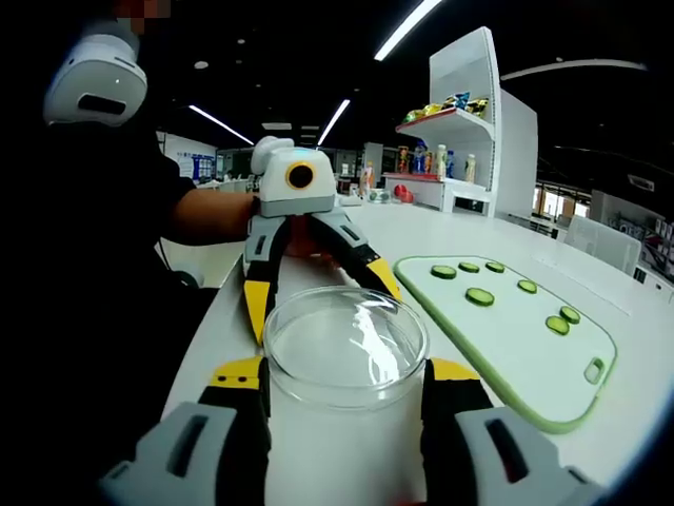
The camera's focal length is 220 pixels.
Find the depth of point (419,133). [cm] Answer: Approx. 132.6 cm.
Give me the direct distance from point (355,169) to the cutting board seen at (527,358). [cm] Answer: Approx. 674.2 cm.
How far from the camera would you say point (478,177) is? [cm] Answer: Approx. 105.2 cm.
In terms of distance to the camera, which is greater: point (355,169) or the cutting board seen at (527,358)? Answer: Point (355,169).
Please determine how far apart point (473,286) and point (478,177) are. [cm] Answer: Approx. 111.3 cm.
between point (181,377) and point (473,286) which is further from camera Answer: Point (473,286).
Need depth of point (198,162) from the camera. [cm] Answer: Approx. 529.2 cm.
